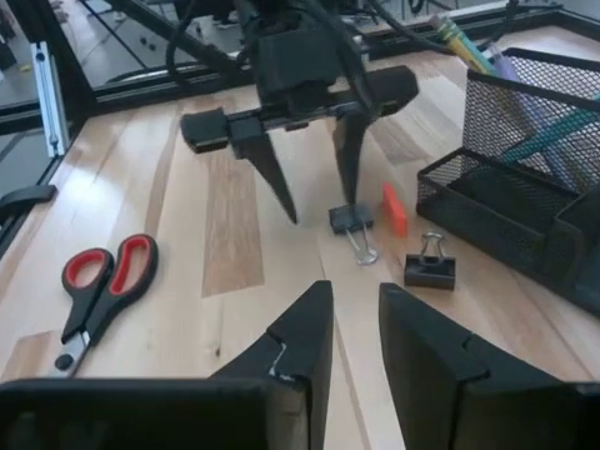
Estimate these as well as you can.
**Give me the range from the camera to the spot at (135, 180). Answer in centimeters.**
I'd say 43.8 centimeters.

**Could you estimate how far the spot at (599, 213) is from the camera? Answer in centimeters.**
Somewhere near 26.0 centimeters.

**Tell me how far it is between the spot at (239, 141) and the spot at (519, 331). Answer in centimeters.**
Around 22.1 centimeters, point to point.

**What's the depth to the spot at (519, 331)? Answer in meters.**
Somewhere near 0.229 meters.

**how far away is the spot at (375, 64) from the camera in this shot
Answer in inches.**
The camera is 23.5 inches from the spot at (375, 64).

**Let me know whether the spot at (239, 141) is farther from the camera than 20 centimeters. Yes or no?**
yes

